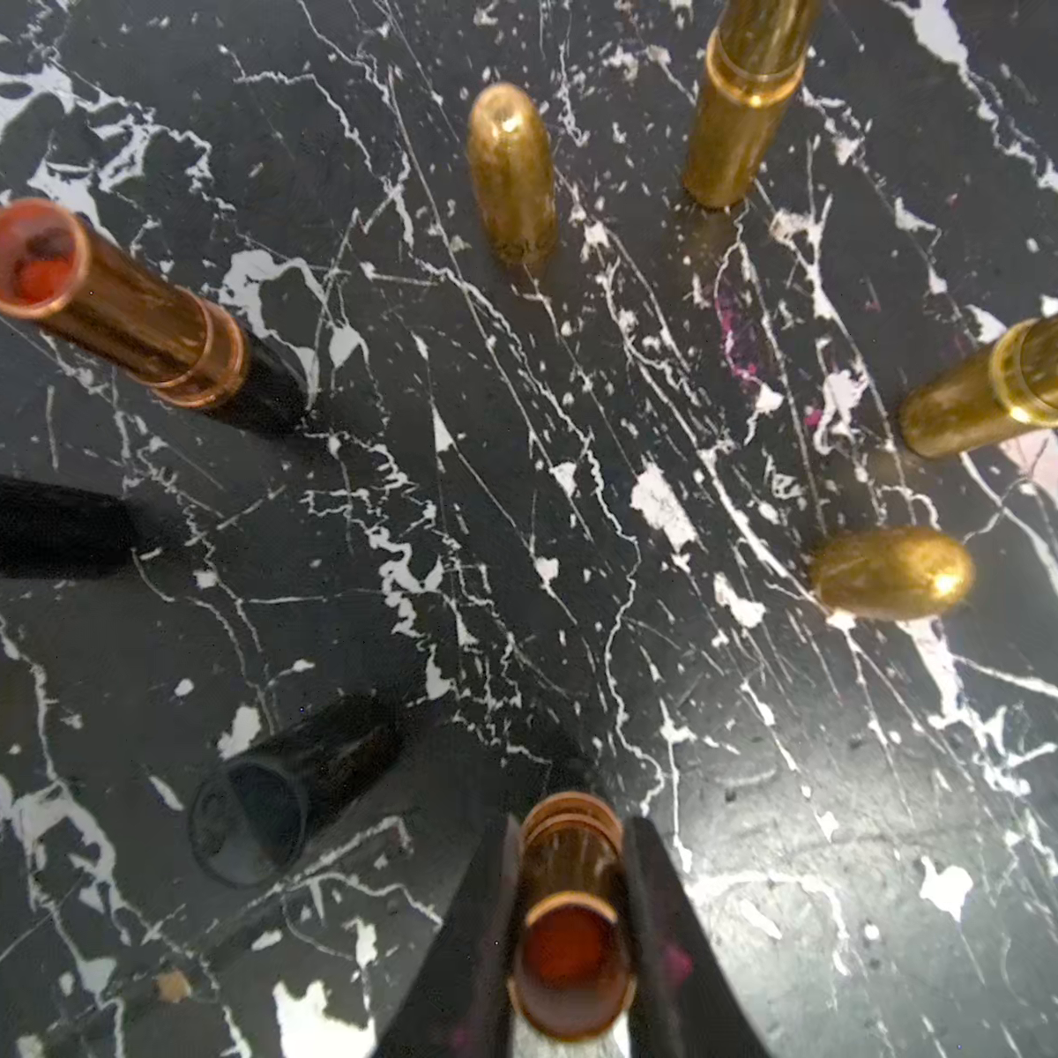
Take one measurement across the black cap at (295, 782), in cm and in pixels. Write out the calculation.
Physical size ≈ 1.9 cm
Edges: (258, 744), (334, 822)
Apparent size = sqrt((334 - 258)^2 + (822 - 744)^2) = 109 px
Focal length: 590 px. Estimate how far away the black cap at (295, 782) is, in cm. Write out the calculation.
Depth = focal length * physical size / apparent size = 590 * 1.9 / 109 = 10.3 cm
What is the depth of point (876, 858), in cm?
13.5
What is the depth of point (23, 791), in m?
0.137
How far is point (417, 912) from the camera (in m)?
0.134
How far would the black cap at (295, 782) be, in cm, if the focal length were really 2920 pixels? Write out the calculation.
Depth = focal length * physical size / apparent size = 2920 * 1.9 / 109 = 50.9 cm
